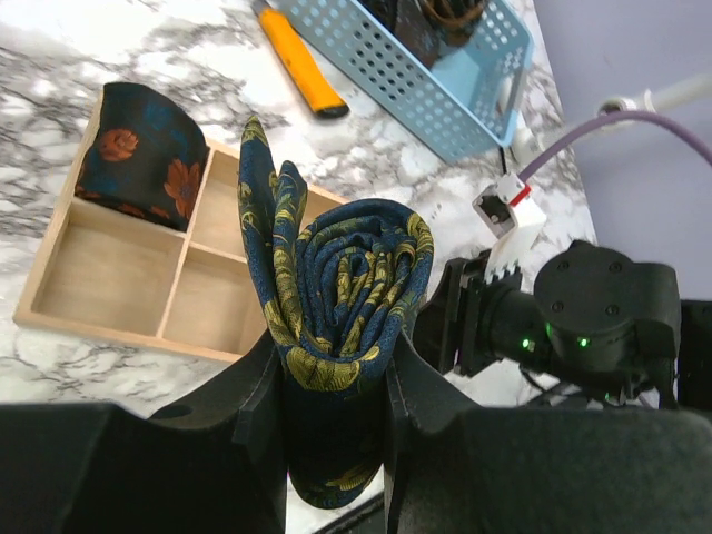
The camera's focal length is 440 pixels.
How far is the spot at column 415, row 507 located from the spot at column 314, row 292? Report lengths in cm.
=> Somewhere around 6.5 centimeters.
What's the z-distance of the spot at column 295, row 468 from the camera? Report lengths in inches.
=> It's roughly 4.5 inches from the lens.
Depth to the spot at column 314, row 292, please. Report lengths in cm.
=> About 11.6 centimeters.
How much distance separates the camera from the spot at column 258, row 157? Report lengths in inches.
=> Its depth is about 5.3 inches.
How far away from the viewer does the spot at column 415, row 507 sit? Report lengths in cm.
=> 5.9 centimeters, roughly.
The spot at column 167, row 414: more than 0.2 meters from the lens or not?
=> No
